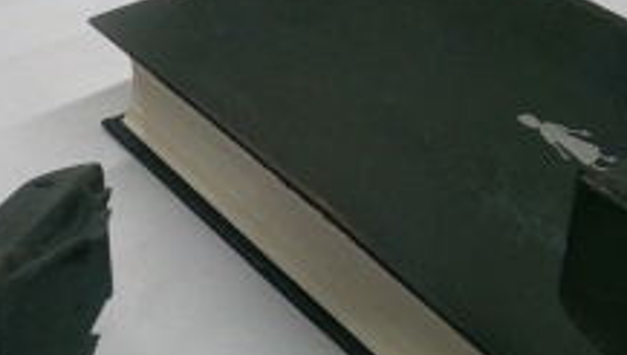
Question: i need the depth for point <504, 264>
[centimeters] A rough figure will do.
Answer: Maybe 18 centimeters.

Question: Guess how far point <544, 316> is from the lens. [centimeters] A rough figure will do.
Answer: Its depth is about 17 centimeters.

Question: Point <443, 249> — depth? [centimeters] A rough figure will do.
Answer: That's 18 centimeters.

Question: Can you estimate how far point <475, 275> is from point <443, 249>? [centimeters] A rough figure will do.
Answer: They're about 1 centimeter apart.

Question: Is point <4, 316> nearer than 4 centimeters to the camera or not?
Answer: No.

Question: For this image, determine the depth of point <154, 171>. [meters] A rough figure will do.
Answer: Looks like 0.24 meters.

